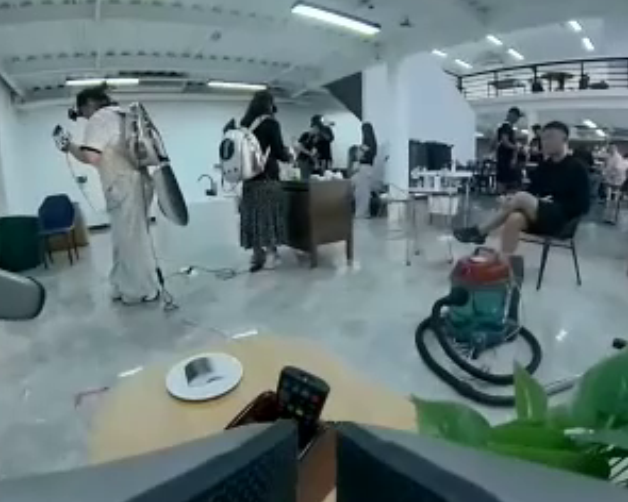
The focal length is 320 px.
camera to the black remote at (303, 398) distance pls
Roughly 11.5 in.
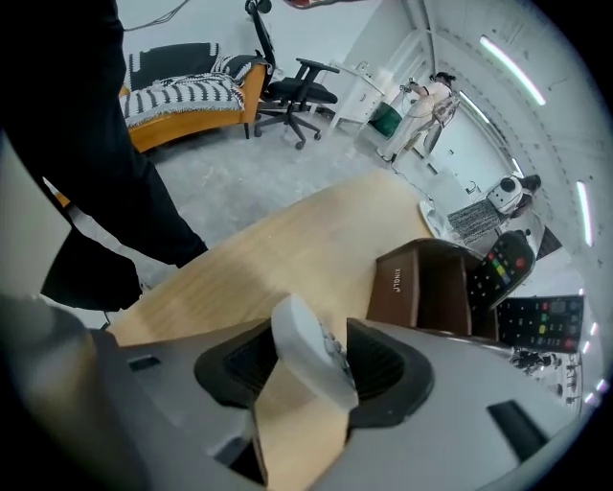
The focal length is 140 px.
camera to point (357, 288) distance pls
Roughly 6.3 in.
